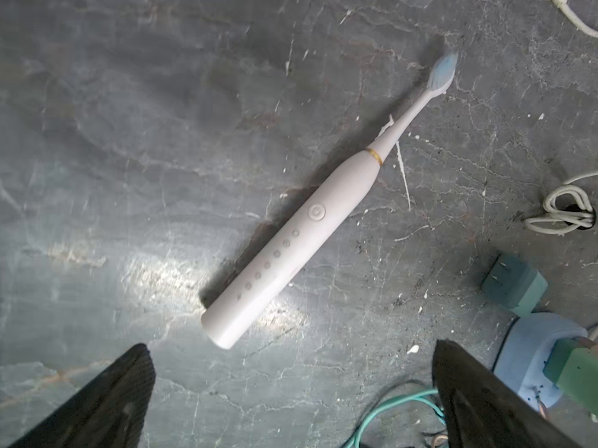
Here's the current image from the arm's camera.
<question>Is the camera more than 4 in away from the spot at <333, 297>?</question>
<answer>Yes.</answer>
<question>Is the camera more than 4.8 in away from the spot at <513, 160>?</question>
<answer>Yes.</answer>
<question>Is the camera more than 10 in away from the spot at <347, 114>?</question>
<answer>No.</answer>
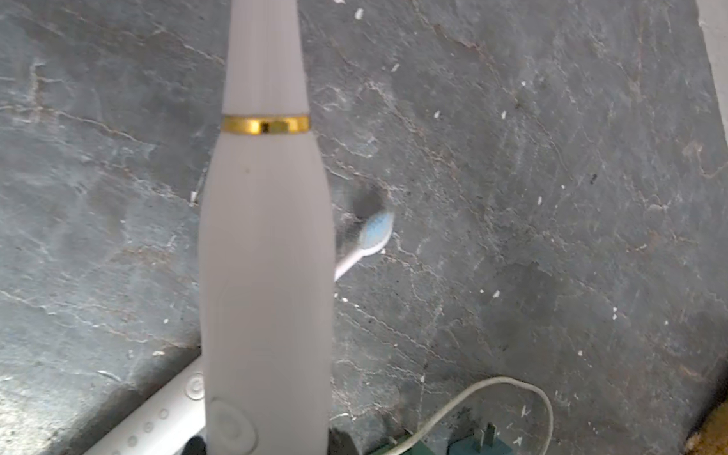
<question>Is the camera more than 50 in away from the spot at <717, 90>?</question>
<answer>No.</answer>
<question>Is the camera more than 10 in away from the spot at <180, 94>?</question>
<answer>No.</answer>
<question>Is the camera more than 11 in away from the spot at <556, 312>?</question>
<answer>Yes.</answer>
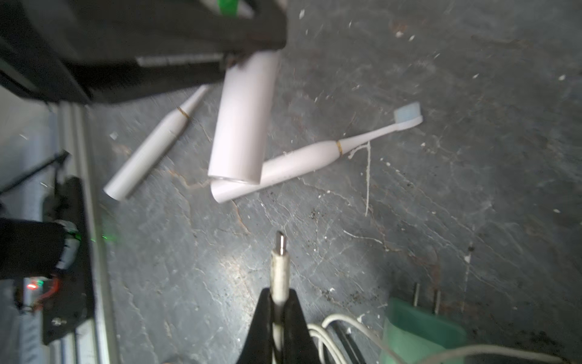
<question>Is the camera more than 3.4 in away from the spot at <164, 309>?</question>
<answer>Yes.</answer>
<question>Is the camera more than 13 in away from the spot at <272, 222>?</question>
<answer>No.</answer>
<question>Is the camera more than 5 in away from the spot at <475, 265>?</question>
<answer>Yes.</answer>
